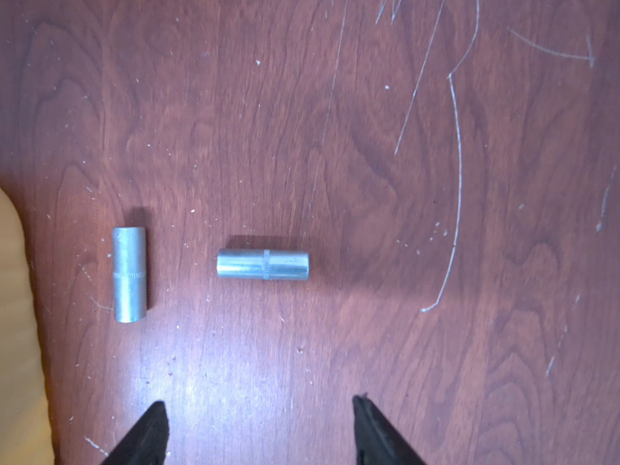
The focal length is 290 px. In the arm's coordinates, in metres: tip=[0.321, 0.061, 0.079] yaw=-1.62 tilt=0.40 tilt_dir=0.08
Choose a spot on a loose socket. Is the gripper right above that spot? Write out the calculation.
Loose socket: at (128, 273)
Spot straight below the gripper: (275, 341)
Offset right in the picture ≈ -0.077 m
Offset up in the picture ≈ 0.036 m
Picture right, in the arm's axes = (cos(yaw), sin(yaw)) = (cos(-1.62), sin(-1.62)) = (-0.049, -0.999)
Picture up, in the arm's axes = (-sin(yaw), cos(yaw)) = (0.999, -0.049)
Move = offset right * picture right + offset up * picture up = -0.077 * (-0.049, -0.999) + 0.036 * (0.999, -0.049) = (0.040, 0.075) m
Target = tip + move = (0.321, 0.061) + (0.040, 0.075) = (0.361, 0.136) m
Distance to move = sqrt(0.040^2 + 0.075^2) = 0.085 m
Lined up (within 0.02 m)? 0.085 >= 0.02, so no
